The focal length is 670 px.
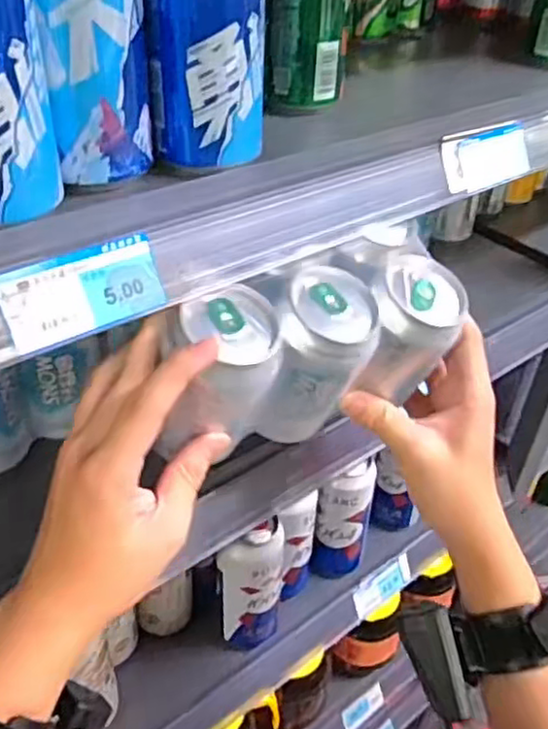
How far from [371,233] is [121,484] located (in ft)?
0.713

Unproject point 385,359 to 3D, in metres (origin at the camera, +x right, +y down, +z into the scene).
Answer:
(0.067, -0.003, 0.407)

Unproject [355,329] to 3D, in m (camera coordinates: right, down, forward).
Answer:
(0.045, -0.020, 0.378)

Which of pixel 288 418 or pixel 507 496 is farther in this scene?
pixel 507 496

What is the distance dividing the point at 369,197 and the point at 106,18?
0.184m

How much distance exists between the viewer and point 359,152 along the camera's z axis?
0.422 m

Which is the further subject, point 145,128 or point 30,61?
point 145,128

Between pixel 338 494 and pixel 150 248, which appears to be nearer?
pixel 150 248

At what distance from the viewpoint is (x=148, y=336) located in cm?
35.5

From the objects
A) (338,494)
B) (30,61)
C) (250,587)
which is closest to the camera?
(30,61)

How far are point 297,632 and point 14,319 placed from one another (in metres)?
0.586

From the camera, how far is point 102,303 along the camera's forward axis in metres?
0.324

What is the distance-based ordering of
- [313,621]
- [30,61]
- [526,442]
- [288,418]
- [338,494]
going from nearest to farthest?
[30,61] < [288,418] < [338,494] < [313,621] < [526,442]

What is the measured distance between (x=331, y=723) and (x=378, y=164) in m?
0.892

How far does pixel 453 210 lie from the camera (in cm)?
79.1

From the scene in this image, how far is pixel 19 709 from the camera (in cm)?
32.6

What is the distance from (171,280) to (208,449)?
3.88 inches

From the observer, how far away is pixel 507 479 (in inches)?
36.59

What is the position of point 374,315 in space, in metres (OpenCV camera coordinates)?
(0.057, -0.028, 0.384)

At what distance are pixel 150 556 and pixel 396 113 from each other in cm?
47.3

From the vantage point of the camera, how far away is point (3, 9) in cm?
27.8

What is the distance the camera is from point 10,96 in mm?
287

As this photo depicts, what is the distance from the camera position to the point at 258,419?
16.00 inches
